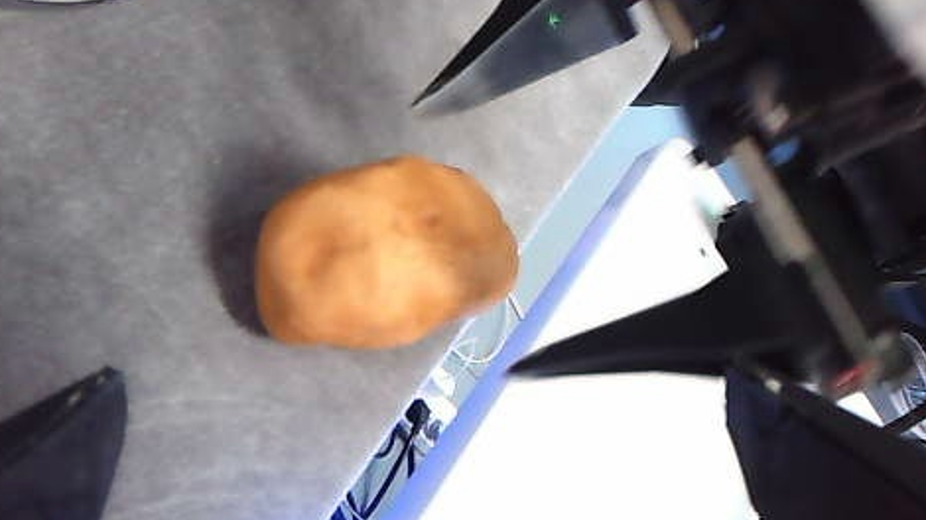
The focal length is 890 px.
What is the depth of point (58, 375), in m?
0.227
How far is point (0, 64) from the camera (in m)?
0.248
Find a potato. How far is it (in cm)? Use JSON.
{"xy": [383, 251], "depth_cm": 26.0}
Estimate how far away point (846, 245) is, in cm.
23.7
